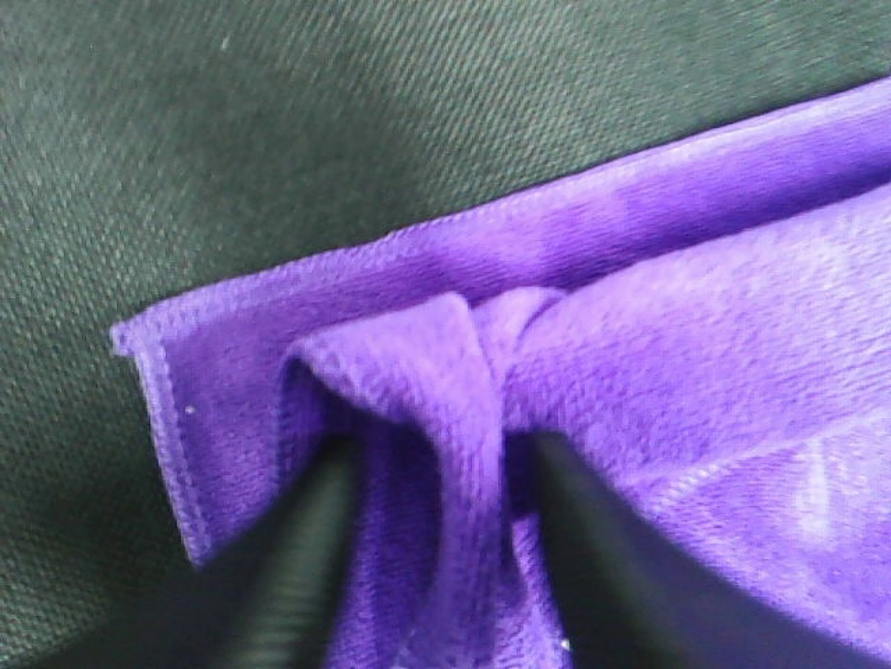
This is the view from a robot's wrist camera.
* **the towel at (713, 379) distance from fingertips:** 2.0 inches
